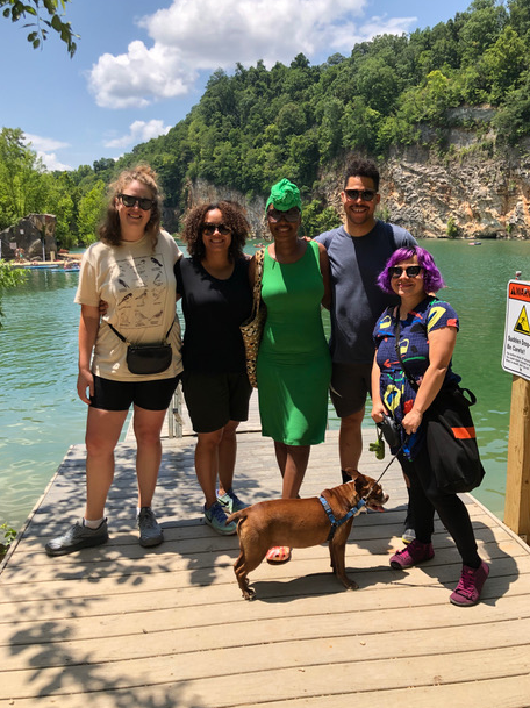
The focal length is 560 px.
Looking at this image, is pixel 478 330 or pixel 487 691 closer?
pixel 487 691

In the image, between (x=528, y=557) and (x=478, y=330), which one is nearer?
(x=528, y=557)

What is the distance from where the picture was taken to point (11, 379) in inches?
477

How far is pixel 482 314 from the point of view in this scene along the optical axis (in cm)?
1968

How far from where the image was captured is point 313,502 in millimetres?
2848

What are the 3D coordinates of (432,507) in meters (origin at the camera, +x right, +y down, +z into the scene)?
(0.91, 0.83, 3.02)

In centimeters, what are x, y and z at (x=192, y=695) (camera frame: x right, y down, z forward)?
(-27, 129, 211)

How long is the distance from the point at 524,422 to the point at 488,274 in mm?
30522

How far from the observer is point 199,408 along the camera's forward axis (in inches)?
127

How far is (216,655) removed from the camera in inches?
92.0

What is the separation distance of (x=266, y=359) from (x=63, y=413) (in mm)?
7504

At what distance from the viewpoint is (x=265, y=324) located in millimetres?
3134

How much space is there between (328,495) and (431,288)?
118 cm

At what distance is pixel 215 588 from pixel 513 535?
1.79 meters

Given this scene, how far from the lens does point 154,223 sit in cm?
312

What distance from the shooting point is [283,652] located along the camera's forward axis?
2.35 meters

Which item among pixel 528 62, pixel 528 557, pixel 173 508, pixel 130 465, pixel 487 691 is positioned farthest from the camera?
pixel 528 62

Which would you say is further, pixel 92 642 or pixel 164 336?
pixel 164 336

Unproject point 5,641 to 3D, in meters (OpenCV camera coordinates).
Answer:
(-1.14, 1.26, 2.46)

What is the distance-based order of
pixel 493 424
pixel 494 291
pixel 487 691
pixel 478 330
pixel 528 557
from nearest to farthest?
1. pixel 487 691
2. pixel 528 557
3. pixel 493 424
4. pixel 478 330
5. pixel 494 291

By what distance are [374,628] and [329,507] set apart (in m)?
0.59

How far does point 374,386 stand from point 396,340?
0.31 metres

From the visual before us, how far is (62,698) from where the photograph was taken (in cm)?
212
